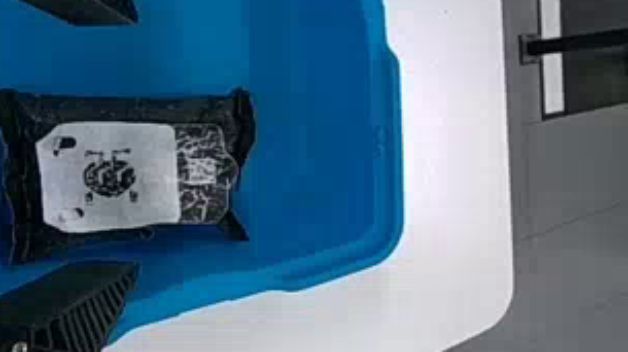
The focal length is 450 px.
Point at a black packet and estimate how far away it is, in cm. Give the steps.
Location: (208, 120)
Endpoints: (5, 177), (240, 175)
Apparent size = √((240 - 5)² + (177 - 175)²) = 235 px
Actual size ≈ 11.6 cm
Distance from the camera = focal length · actual size / apparent size = 450 · 11.6 / 235 = 22.2 cm
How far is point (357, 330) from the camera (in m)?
0.335
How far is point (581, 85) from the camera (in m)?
1.663
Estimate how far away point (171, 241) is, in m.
0.250
